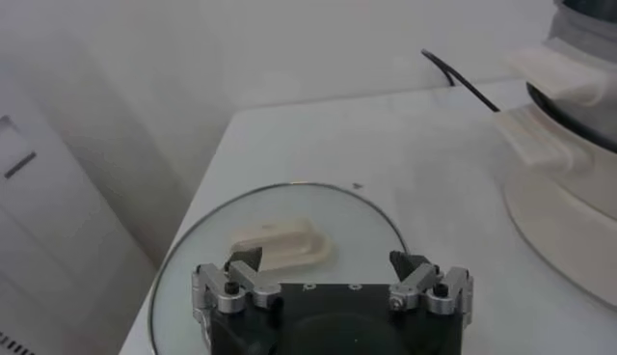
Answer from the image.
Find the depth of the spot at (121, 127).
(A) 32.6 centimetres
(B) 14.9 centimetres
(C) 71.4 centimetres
C
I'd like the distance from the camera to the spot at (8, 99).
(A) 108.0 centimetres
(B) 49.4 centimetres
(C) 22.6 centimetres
B
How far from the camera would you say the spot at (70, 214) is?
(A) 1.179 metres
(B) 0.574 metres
B
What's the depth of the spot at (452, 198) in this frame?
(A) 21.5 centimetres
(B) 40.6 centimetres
B
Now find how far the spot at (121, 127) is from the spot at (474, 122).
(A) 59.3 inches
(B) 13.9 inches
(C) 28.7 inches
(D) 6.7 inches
C
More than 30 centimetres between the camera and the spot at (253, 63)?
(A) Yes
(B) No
A
